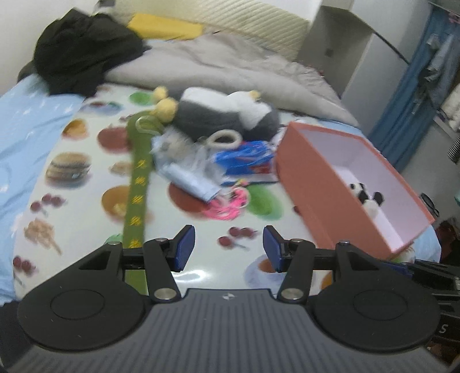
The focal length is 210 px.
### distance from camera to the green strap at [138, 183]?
Somewhere near 31.8cm.

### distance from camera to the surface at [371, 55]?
Around 146.3cm.

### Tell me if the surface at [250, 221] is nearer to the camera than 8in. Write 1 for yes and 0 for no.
0

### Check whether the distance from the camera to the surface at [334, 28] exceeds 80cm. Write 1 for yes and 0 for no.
1

